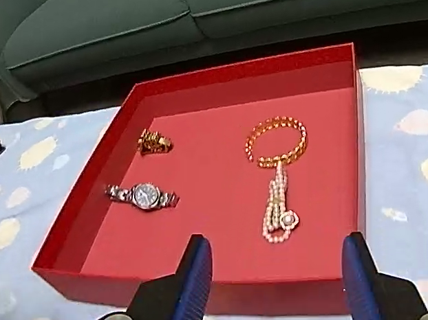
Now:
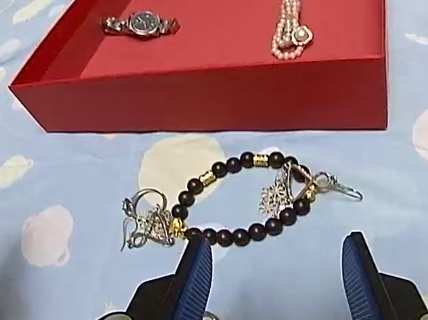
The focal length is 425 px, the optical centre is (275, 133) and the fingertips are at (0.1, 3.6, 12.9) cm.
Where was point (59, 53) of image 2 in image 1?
[70, 228]
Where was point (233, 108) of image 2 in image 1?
[233, 296]
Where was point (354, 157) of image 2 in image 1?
out of view
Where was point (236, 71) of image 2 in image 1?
[234, 284]
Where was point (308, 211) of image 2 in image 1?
out of view
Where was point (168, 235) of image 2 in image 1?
out of view
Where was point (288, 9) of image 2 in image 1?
[275, 192]
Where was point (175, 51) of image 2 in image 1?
[175, 228]
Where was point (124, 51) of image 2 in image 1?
[128, 224]
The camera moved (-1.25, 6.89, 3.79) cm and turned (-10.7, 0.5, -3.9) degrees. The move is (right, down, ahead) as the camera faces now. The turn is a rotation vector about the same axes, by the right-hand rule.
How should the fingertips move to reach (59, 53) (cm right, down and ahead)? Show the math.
Match in image 1: (70, 228)
Lens distortion: too large to triangulate
Estimated depth: about 29.1 cm
Right of the camera: about -16.5 cm
Down from the camera: about -6.1 cm
From the fingertips = (right, down, depth) - fingertips = (-16.5, -6.1, 29.1) - (0.1, 3.6, 12.9) = (-16.6, -9.7, 16.2) cm
Between the fingers? no
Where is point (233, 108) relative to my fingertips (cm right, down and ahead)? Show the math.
Match in image 1: (233, 296)
Lens distortion: too large to triangulate
Estimated depth: about 22.3 cm
Right of the camera = (x - centre x) * depth / focal length = (233 - 275) * 22.3 / 425 = -2.2 cm
Down from the camera = (y - centre y) * depth / focal length = (108 - 133) * 22.3 / 425 = -1.3 cm
From the fingertips = (right, down, depth) - fingertips = (-2.2, -1.3, 22.3) - (0.1, 3.6, 12.9) = (-2.3, -4.9, 9.4) cm
Between the fingers? no
